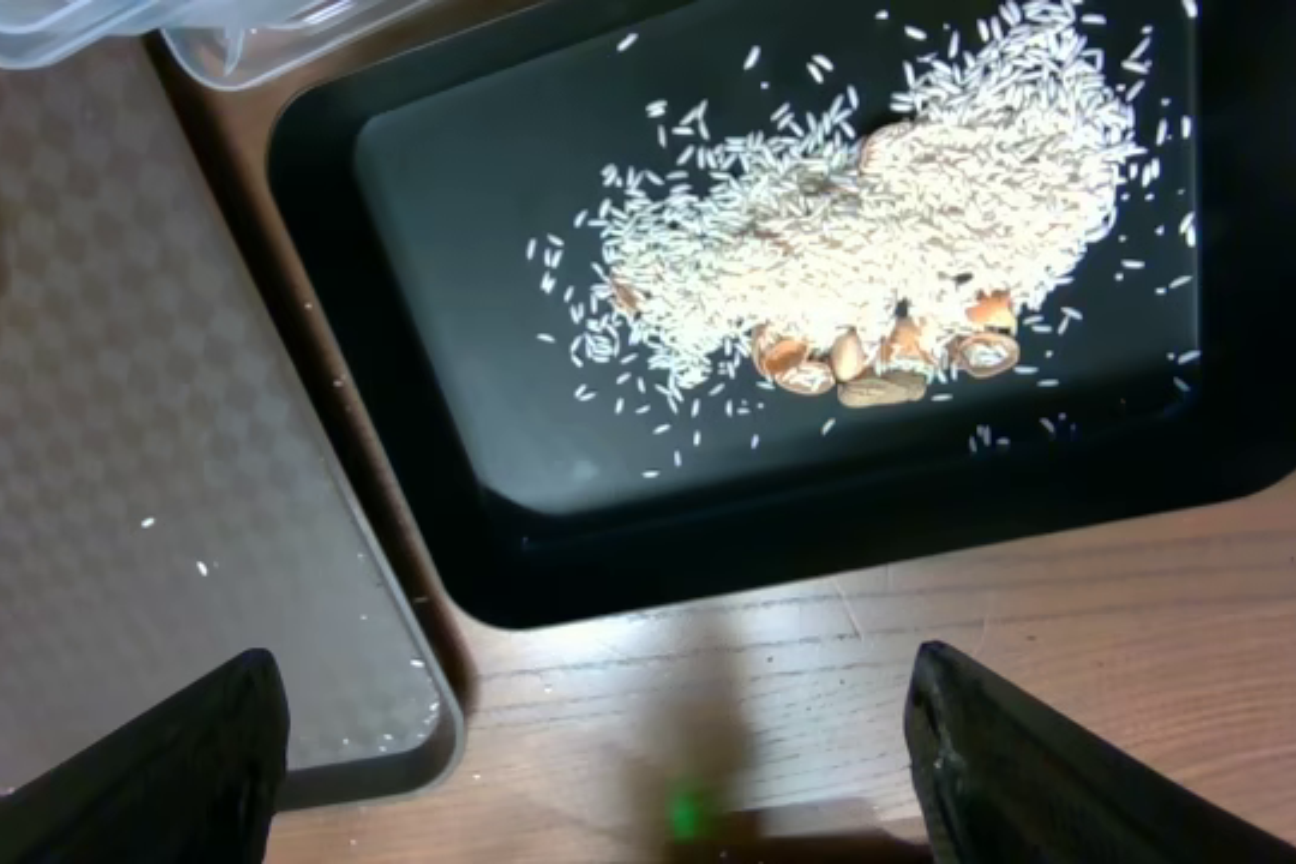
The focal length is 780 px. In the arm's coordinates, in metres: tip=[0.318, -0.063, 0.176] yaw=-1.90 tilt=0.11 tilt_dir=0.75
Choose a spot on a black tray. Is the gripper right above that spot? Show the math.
Black tray: at (440, 152)
Going straight down, the gripper lands at: (637, 330)
Error right in the image ≈ -0.065 m
Error up in the image ≈ 0.058 m
Image right, in the arm's axes = (cos(yaw), sin(yaw)) = (cos(-1.90), sin(-1.90)) = (-0.323, -0.946)
Image up, in the arm's axes = (-sin(yaw), cos(yaw)) = (0.946, -0.323)
Move = error right · image right + error up · image up = -0.065 · (-0.323, -0.946) + 0.058 · (0.946, -0.323) = (0.076, 0.043) m
Goal = tip + move = (0.318, -0.063) + (0.076, 0.043) = (0.394, -0.020) m
Length of the move = √(0.076² + 0.043²) = 0.087 m
Lined up (within 0.02 m)? 0.087 ≥ 0.02, so no
